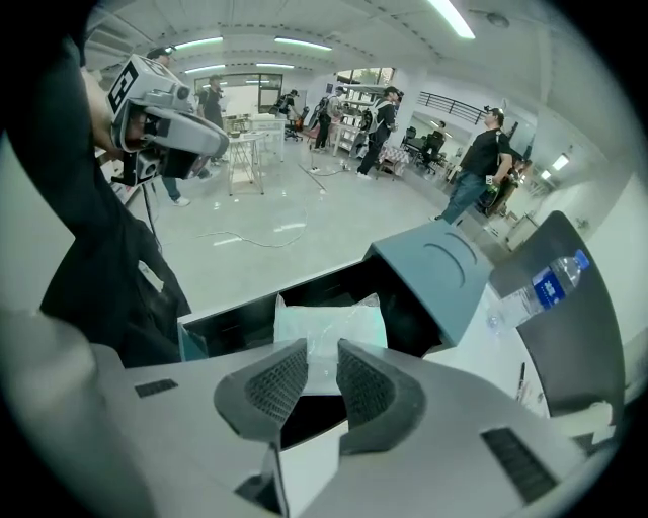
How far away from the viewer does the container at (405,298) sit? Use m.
0.16 m.
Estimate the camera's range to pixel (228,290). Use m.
0.92 m.
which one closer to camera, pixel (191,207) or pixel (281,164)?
Pixel (191,207).
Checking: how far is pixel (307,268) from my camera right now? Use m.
1.13 m.
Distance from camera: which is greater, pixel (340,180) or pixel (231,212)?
Pixel (340,180).
